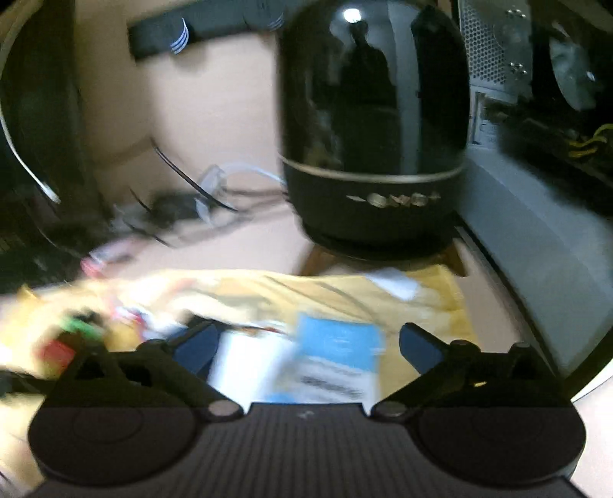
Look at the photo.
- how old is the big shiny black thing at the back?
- Can't tell its age from a photo.
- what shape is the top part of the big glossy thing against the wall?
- Rounded, like a tall dome or barrel
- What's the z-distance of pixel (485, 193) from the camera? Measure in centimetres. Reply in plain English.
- The range from the camera to pixel (485, 193) is 29.3cm.
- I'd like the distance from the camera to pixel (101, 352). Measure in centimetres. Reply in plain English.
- Pixel (101, 352) is at a depth of 6.7cm.
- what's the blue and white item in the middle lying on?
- It's lying on a pale yellow sheet or cloth.
